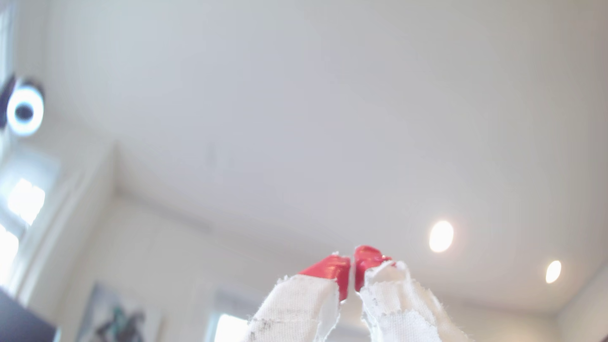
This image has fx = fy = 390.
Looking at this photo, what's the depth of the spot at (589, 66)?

43.8 in

